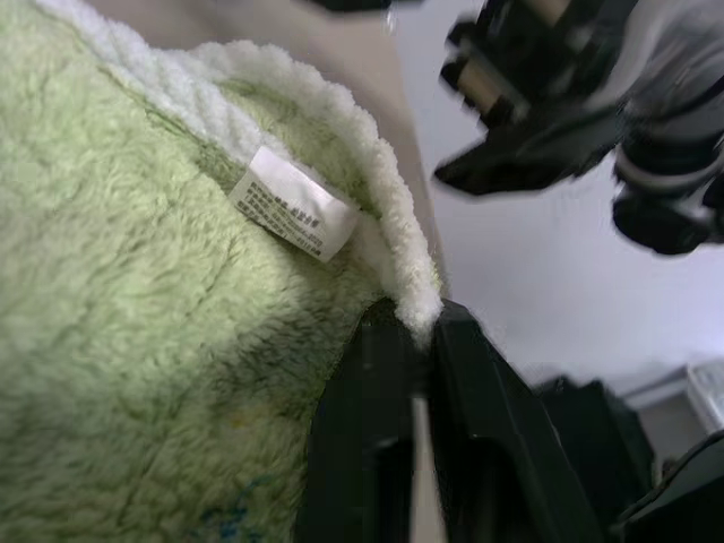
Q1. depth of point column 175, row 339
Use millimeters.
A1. Around 72 millimeters.

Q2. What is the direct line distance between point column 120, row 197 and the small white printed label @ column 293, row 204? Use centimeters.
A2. approx 3.1 centimeters

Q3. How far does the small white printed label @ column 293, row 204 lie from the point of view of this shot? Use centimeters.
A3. Roughly 9.1 centimeters from the viewpoint.

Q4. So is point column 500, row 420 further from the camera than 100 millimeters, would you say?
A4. No.

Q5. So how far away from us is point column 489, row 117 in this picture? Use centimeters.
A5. Around 16.7 centimeters.

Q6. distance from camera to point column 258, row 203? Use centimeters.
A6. About 9.0 centimeters.

